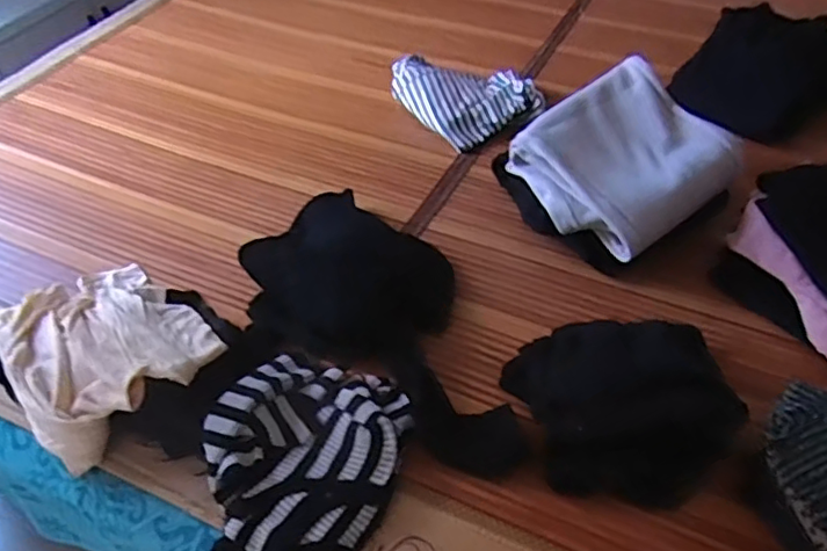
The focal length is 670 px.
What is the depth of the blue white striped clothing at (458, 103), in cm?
116.0
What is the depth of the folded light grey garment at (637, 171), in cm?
89.5
